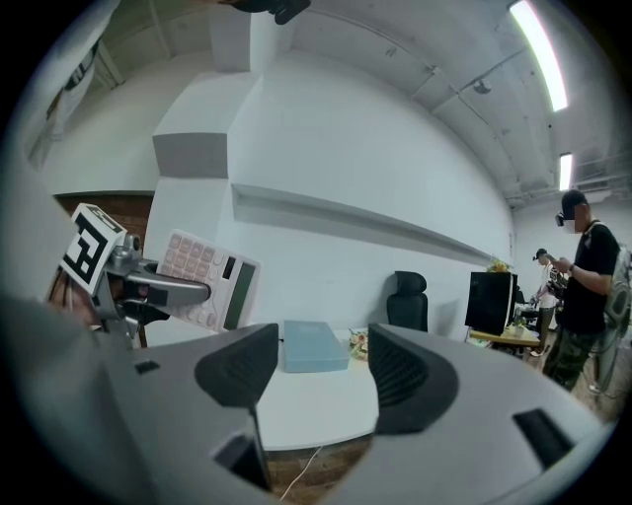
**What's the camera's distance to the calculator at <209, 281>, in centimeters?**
15.5 cm

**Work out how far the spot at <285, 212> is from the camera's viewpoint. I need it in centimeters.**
83.5 cm

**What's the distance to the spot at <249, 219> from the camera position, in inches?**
30.7 in

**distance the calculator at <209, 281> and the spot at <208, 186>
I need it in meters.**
0.637 m

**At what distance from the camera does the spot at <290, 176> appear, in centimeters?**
68.6 cm

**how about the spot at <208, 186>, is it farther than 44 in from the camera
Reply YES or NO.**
NO

